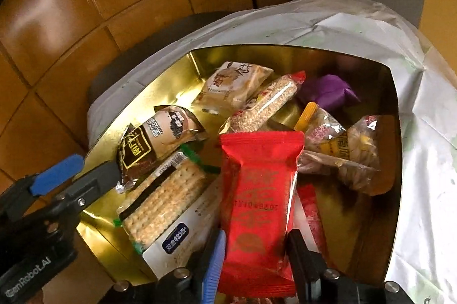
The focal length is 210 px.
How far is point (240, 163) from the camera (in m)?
0.14
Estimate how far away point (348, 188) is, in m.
0.15
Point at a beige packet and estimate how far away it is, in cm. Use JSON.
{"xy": [234, 84], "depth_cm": 20.9}
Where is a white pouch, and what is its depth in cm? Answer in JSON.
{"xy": [187, 231], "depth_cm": 15.5}
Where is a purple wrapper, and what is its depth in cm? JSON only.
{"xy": [328, 91], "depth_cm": 17.5}
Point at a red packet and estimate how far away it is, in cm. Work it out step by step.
Location: (261, 211)
Edges: (220, 214), (292, 215)
Span in the image = √((292 − 220)² + (215 − 214)²) = 72 px
True span ≈ 4.4 cm
Depth = focal length × true span / span in the image = 210 × 4.4 / 72 = 12.8 cm
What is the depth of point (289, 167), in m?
0.13
